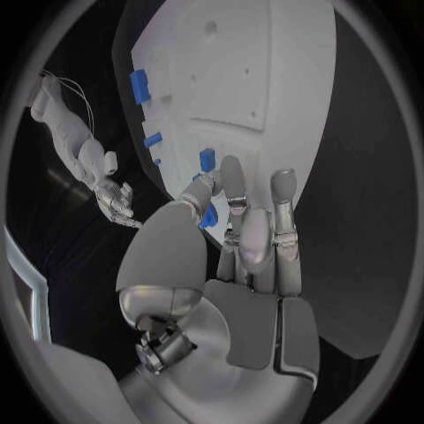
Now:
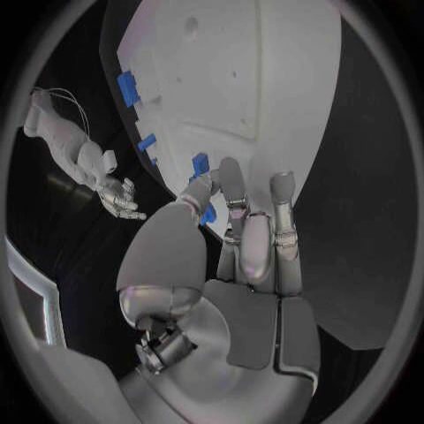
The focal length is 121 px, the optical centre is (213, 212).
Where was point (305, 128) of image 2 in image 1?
[308, 119]
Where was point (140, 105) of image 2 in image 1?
[149, 105]
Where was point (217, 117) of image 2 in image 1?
[228, 111]
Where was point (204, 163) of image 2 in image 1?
[211, 159]
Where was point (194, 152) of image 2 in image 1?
[201, 149]
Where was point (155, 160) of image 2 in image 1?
[157, 161]
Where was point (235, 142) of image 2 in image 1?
[243, 136]
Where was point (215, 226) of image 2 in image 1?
[215, 231]
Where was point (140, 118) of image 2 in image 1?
[146, 118]
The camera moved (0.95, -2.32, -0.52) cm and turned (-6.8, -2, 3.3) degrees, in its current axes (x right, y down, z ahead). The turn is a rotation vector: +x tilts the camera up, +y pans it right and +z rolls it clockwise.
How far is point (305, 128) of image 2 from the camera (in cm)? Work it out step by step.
In image 1: (308, 119)
Lens distortion: too large to triangulate
Depth ≈ 6.1 cm
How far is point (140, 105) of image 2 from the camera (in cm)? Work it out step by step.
In image 1: (149, 105)
Lens distortion: too large to triangulate
Depth ≈ 19.4 cm
